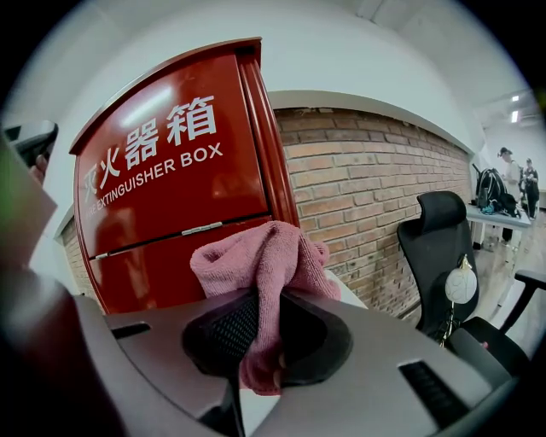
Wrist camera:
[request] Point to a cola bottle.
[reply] not in view
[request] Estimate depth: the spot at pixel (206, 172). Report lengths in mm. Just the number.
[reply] 94
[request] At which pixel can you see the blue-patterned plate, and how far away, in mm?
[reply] no blue-patterned plate in this image
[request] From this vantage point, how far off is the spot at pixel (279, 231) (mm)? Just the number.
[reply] 101
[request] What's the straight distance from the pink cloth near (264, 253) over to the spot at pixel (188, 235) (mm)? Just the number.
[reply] 77
